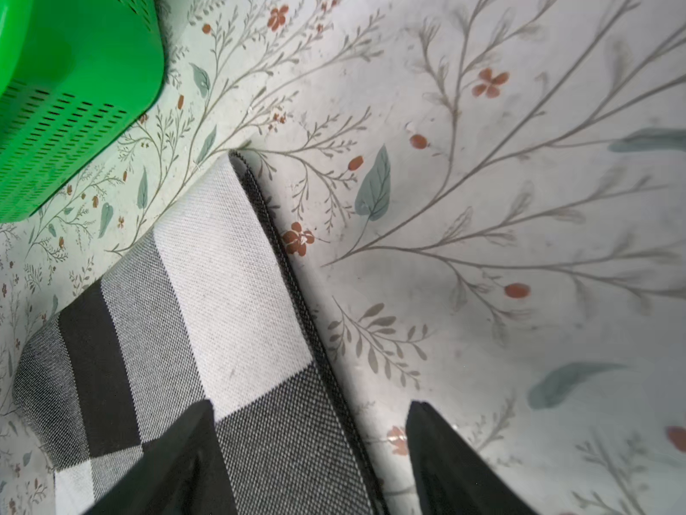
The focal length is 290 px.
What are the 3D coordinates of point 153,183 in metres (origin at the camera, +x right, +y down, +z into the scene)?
(-0.161, -0.058, 0.228)

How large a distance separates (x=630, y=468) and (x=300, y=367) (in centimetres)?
12.6

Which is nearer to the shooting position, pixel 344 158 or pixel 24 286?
pixel 344 158

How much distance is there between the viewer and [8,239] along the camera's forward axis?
0.355 meters

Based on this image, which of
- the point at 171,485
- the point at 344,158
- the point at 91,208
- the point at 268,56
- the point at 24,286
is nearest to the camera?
the point at 171,485

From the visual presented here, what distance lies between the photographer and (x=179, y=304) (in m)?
0.179

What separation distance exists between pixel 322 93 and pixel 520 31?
95mm

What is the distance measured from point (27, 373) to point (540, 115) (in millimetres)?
449

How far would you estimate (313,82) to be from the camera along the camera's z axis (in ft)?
0.555

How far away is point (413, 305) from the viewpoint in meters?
0.140

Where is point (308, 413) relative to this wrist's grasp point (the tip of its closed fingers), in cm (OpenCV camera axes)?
(-0.9, 2.3, 4.8)

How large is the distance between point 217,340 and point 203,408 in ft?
0.282

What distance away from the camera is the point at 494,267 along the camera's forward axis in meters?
0.128

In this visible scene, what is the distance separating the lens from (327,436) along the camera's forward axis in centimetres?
13.9

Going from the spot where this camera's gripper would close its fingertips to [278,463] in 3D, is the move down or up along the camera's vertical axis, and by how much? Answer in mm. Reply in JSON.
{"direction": "down", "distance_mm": 51}

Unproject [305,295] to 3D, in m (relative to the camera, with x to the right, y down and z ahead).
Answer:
(-0.022, 0.020, 0.164)

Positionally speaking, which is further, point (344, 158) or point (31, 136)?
point (31, 136)

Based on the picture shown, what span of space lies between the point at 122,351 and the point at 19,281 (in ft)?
0.961

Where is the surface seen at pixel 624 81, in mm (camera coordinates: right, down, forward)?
(102, -60, 116)

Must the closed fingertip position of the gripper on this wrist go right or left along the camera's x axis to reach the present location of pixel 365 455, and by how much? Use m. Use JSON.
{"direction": "right", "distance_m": 0.019}

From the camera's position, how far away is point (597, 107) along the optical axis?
0.118 metres

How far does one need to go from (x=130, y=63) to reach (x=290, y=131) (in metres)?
0.128

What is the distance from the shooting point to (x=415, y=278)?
14.0cm

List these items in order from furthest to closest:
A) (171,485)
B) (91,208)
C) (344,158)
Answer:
1. (91,208)
2. (344,158)
3. (171,485)

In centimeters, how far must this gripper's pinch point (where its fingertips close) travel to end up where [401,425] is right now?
6.2

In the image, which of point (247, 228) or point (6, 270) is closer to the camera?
point (247, 228)

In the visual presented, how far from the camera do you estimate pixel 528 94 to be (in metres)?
0.127
